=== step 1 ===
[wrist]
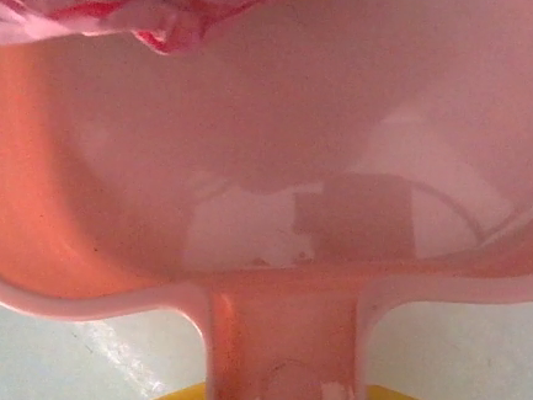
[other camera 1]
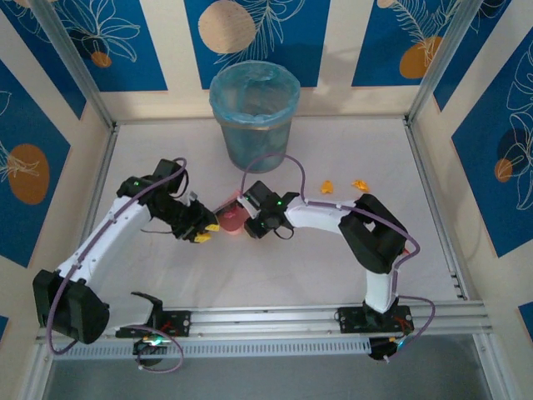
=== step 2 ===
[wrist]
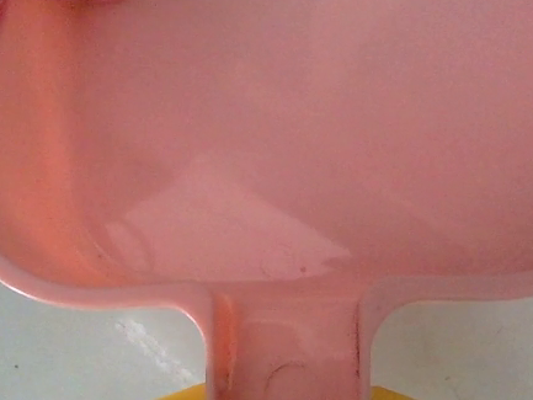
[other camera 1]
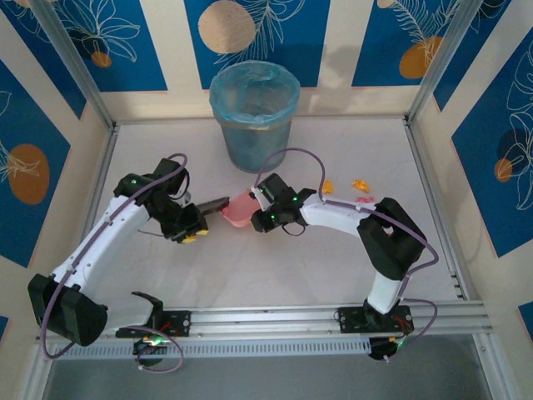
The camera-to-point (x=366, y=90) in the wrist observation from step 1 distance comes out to 4.5 in.
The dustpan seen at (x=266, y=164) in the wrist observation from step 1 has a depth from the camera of 4.6 in.
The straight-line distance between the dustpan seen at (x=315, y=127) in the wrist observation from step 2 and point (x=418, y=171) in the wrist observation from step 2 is 1.1 in.
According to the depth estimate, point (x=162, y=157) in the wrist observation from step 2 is 4.8 in from the camera.
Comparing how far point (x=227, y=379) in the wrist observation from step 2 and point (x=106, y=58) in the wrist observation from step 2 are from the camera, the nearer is point (x=227, y=379) in the wrist observation from step 2.
